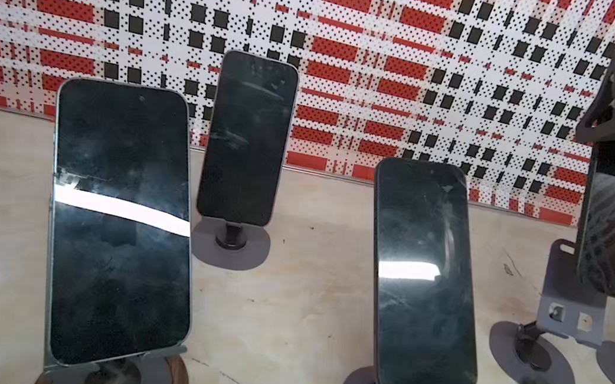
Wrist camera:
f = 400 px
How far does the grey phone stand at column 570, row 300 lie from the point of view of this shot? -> 35.1 cm
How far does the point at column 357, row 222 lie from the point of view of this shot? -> 52.2 cm
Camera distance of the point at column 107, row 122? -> 23.6 cm
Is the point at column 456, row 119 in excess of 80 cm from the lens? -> No
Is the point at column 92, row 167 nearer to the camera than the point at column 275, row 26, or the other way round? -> The point at column 92, row 167
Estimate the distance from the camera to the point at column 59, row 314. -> 21.5 cm
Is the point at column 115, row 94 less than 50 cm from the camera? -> Yes
